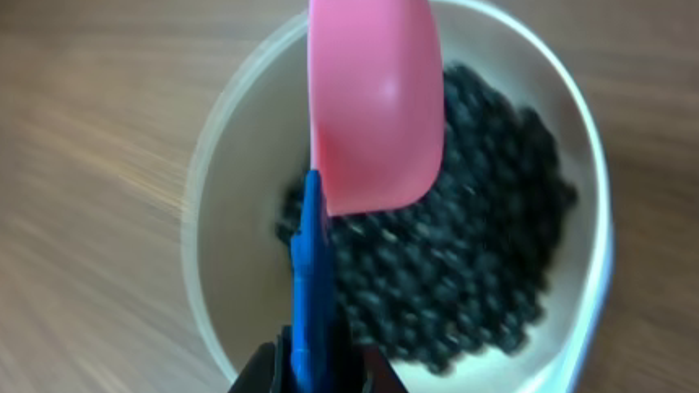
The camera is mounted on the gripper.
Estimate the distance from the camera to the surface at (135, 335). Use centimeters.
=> 39.6
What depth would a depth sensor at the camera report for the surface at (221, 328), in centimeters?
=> 22.1
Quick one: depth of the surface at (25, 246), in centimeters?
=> 50.6
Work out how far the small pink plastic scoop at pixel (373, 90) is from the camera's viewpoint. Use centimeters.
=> 14.1
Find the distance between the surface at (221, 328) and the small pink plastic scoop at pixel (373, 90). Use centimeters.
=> 13.1
